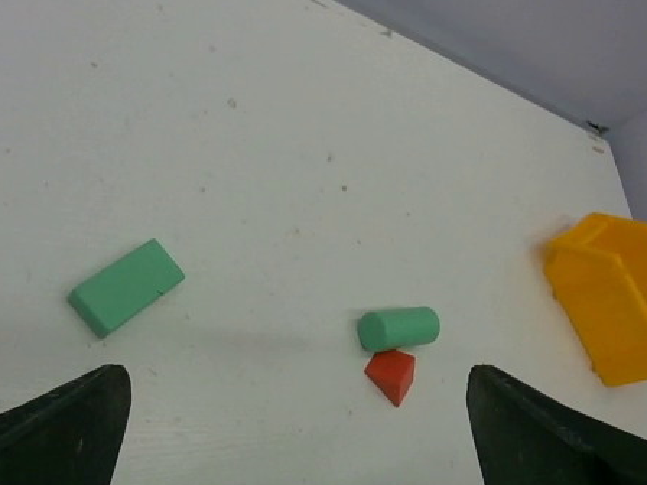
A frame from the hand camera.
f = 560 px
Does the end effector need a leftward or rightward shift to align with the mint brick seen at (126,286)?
left
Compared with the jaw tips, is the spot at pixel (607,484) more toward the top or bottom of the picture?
bottom
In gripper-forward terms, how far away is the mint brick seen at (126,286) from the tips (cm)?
13.5 centimetres
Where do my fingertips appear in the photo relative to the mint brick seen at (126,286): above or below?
below
